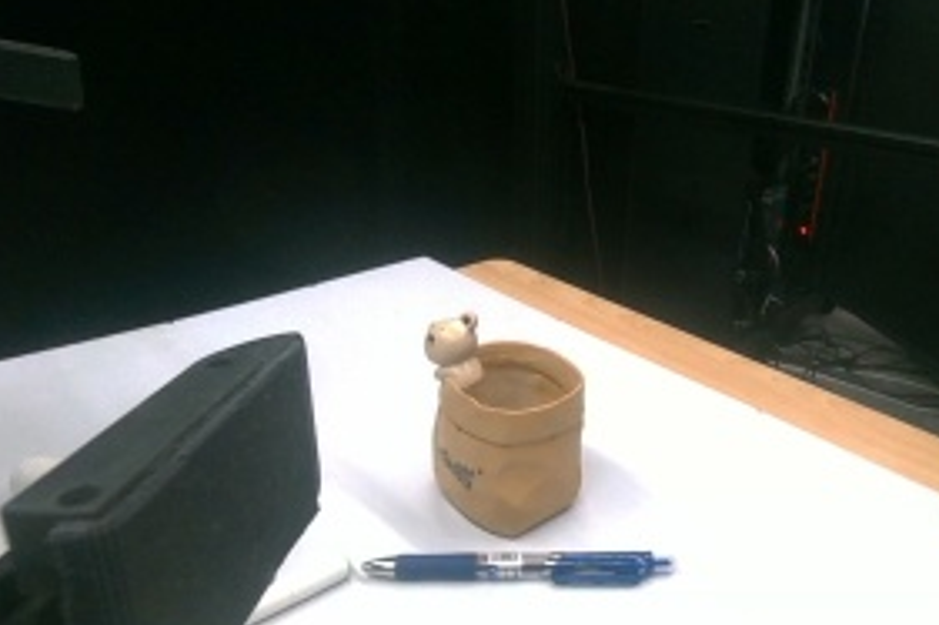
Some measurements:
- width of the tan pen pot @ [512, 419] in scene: 0.07 m
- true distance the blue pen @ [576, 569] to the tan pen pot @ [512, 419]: 0.08 m
